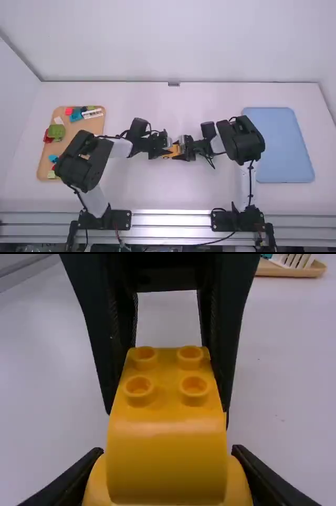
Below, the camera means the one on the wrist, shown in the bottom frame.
[request] Tell me the distance from the viewpoint to the studded block at [166, 424].
a: 59 mm b: 31 mm c: 211 mm d: 111 mm
[reply] a: 59 mm
[request] I'm trying to figure out if the spot at [290, 385] or the spot at [156, 409] is closer to the camera. Which?
a: the spot at [290, 385] b: the spot at [156, 409]
[reply] b: the spot at [156, 409]
[request] What distance is the spot at [112, 413] from the camera at?
a: 32 mm b: 118 mm c: 61 mm
[reply] c: 61 mm
[request] Camera-to-spot at [73, 367] range?
a: 265 mm b: 169 mm
[reply] b: 169 mm
